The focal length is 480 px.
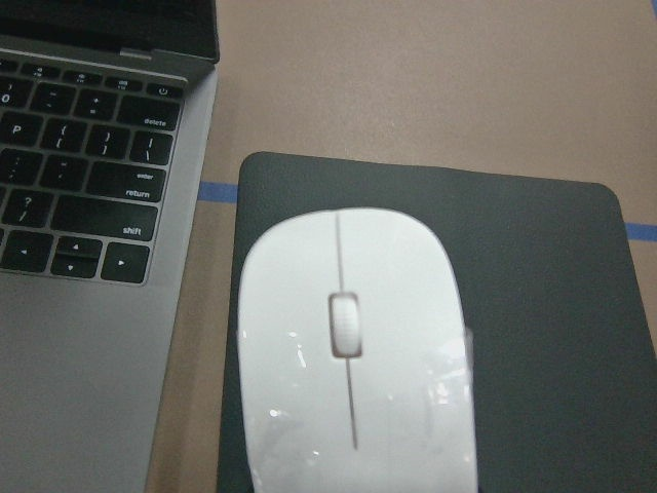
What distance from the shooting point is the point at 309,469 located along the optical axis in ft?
0.466

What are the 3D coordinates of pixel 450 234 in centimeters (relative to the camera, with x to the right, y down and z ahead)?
(6.1, -0.7, 23.9)

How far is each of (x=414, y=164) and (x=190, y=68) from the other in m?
0.124

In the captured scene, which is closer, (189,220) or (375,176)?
(189,220)

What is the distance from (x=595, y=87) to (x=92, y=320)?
0.305 metres

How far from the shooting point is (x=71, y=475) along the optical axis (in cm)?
17.3

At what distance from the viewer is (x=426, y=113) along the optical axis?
0.262 metres

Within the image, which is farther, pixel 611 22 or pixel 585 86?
pixel 611 22

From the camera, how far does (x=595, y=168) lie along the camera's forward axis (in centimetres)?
26.9

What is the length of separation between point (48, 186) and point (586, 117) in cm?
28.8

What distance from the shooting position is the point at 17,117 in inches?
8.39

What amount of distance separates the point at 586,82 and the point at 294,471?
281 mm

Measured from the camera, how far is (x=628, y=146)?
0.279m

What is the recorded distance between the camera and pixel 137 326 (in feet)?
0.636

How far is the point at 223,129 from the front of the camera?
0.237 m

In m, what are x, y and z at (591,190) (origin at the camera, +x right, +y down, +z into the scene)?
(0.145, -0.032, 0.263)

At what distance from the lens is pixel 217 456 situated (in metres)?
0.187

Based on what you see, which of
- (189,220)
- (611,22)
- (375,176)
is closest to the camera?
(189,220)

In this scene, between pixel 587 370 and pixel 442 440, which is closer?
pixel 442 440

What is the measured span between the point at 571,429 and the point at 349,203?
145 millimetres

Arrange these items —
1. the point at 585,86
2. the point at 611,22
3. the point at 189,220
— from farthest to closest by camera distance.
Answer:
the point at 611,22 → the point at 585,86 → the point at 189,220

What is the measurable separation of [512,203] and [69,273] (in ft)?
0.700

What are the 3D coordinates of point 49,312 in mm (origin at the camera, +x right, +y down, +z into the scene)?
(-111, 26, 189)
